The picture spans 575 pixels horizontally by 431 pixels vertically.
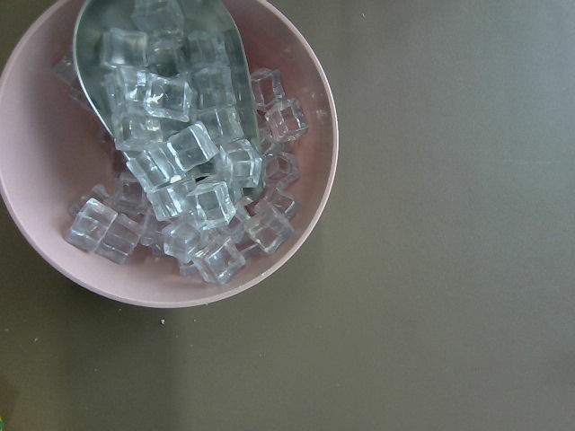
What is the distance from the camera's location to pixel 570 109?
369 millimetres

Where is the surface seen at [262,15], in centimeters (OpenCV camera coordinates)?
(-1.5, -12.2, 25.4)

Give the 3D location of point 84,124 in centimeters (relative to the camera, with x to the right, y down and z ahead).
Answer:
(-14.7, -6.5, 29.9)

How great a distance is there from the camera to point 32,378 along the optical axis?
0.326 metres

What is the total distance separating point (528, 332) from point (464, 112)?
202mm

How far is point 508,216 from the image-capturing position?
0.364 m

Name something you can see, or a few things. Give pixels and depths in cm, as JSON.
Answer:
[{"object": "ice bowl", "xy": [170, 153], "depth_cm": 25.0}]

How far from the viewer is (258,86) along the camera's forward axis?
29.1 cm

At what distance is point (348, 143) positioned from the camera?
1.147 ft

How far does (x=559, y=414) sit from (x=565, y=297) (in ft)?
0.345

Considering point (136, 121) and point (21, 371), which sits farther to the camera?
point (21, 371)

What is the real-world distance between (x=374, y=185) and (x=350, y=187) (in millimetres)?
20

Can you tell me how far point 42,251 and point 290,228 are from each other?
0.477ft

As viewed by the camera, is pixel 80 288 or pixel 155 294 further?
pixel 80 288

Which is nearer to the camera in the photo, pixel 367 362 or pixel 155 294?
pixel 155 294

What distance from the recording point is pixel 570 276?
37.0 centimetres

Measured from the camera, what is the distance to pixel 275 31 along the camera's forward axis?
0.259 meters

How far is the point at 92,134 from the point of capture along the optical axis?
0.305m
